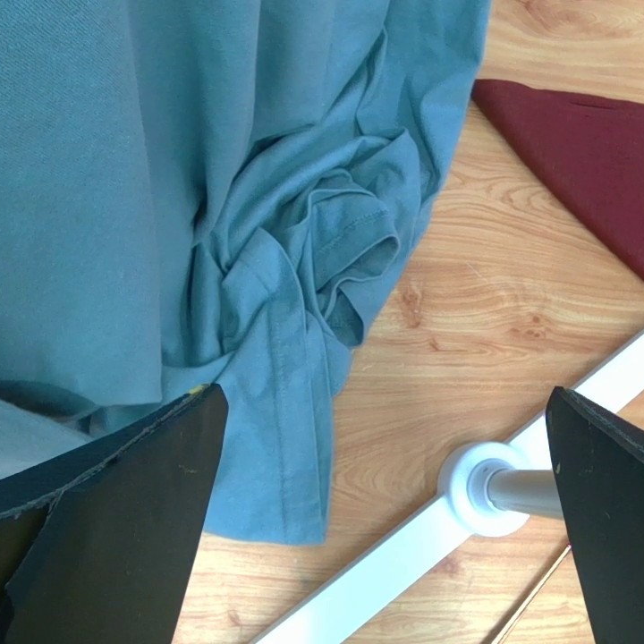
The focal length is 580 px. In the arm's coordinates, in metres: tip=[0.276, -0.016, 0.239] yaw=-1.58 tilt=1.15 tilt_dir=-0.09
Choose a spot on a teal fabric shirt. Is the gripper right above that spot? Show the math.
Teal fabric shirt: pixel (127, 177)
Where the gripper would land: (326, 452)
Gap right in the picture ≈ -0.077 m
Gap up in the picture ≈ 0.069 m
Picture right, in the arm's axes = (cos(yaw), sin(yaw)) = (cos(-1.58), sin(-1.58)) = (-0.009, -1.000)
Picture up, in the arm's axes = (-sin(yaw), cos(yaw)) = (1.000, -0.009)
Move = gap right × picture right + gap up × picture up = -0.077 × (-0.009, -1.000) + 0.069 × (1.000, -0.009) = (0.070, 0.076) m
Target = tip + move = (0.276, -0.016) + (0.070, 0.076) = (0.346, 0.060) m
Length of the move = √(0.070² + 0.076²) = 0.103 m
Lined up (within 0.02 m)? 0.103 ≥ 0.02, so no
